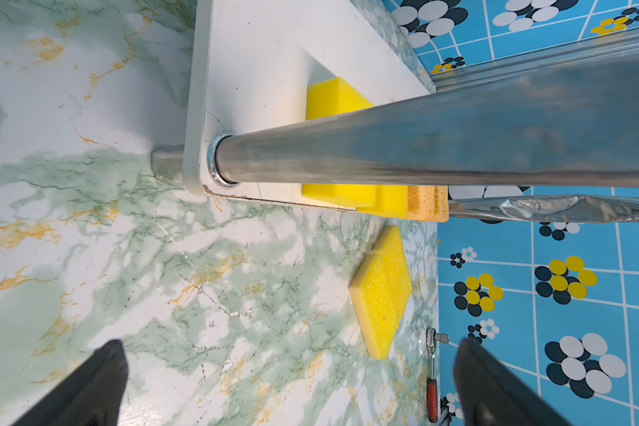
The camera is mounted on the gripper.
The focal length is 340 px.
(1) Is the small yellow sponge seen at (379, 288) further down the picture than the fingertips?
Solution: no
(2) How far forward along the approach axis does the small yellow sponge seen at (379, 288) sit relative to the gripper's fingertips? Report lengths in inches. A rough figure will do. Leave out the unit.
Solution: 11
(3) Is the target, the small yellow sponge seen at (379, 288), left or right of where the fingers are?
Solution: right
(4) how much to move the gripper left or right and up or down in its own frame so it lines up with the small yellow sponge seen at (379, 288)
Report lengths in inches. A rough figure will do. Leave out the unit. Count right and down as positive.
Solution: 5, 10
